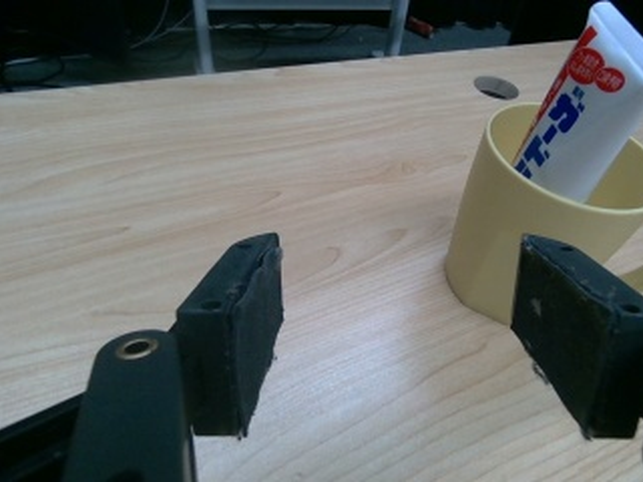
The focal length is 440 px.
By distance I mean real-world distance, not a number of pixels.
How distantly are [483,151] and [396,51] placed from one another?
1663mm

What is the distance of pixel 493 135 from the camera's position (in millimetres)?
225

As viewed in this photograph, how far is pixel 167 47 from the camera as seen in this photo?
1724mm

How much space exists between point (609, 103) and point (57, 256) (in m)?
0.28

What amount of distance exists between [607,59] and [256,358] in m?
0.16

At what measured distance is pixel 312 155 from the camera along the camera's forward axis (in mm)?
343

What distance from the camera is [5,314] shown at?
0.23 m

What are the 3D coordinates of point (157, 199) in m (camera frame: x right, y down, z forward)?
(-0.107, -0.027, 0.296)

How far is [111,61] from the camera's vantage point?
54.05 inches

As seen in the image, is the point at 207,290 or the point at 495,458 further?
the point at 495,458

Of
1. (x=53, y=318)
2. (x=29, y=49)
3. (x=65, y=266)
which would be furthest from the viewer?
(x=29, y=49)

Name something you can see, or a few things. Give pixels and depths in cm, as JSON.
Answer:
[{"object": "white tube", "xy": [591, 99], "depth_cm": 15.3}, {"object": "mug", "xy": [495, 221], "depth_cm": 20.4}]

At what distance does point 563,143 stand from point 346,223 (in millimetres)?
153

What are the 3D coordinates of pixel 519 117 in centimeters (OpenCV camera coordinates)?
(10.7, -6.7, 22.7)

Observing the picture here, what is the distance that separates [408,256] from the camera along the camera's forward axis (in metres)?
0.28

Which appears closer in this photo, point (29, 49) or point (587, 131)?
point (587, 131)

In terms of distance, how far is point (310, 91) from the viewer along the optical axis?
40.7cm

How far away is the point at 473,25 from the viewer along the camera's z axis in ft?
7.22
